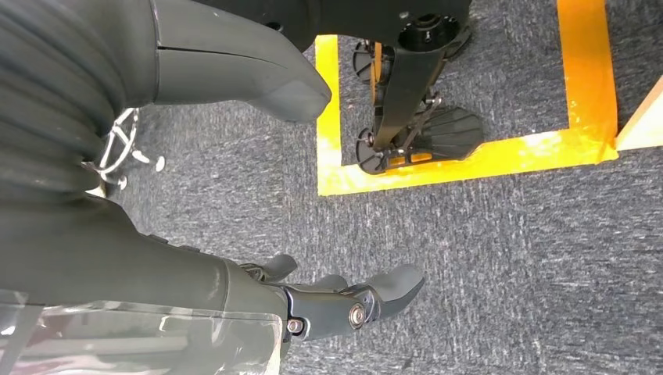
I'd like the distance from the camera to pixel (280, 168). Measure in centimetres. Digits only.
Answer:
86.4
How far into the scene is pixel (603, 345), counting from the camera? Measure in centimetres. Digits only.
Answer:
49.3
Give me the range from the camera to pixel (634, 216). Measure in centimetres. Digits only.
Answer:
49.5
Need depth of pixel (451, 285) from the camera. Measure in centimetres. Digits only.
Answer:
61.2
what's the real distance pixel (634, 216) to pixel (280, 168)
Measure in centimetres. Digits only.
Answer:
69.3
